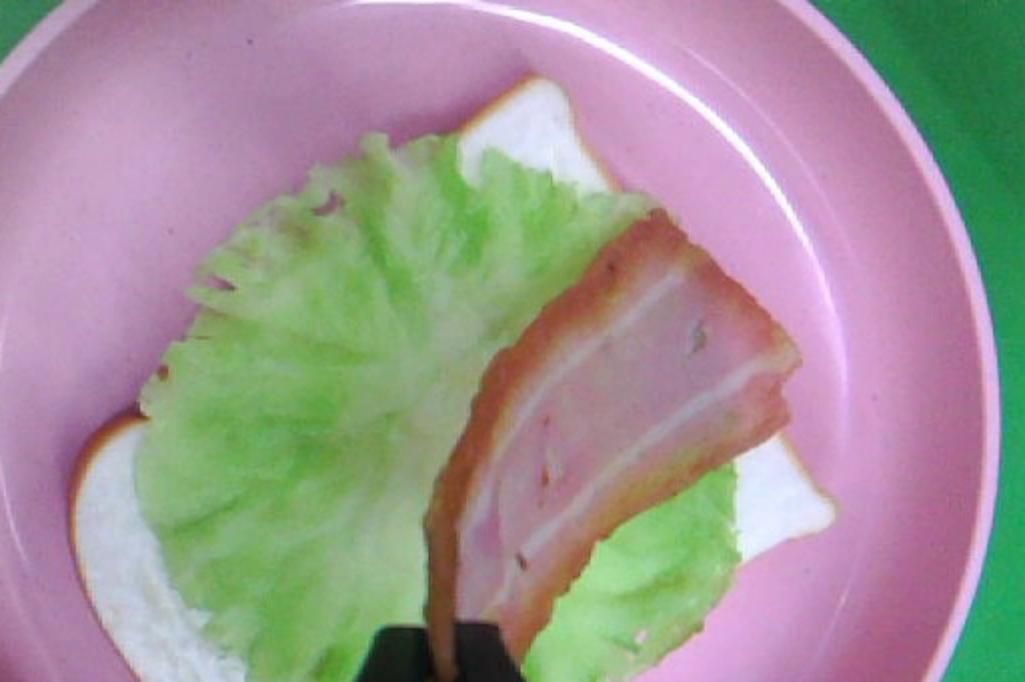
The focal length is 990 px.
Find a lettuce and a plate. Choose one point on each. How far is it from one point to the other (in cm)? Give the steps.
Lettuce: at (307, 409), depth ≈ 18.4 cm
Plate: at (135, 129), depth ≈ 19.1 cm
Offset across the image ≈ 6.4 cm
Depth offset = 19.1 − 18.4 = 0.7 cm
Straight-line distance = √(offset across the image² + depth offset²) = √(6.4² + 0.7²) = 6.4 cm
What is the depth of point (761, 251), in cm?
21.1
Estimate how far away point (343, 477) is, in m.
0.185
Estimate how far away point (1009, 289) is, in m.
0.228
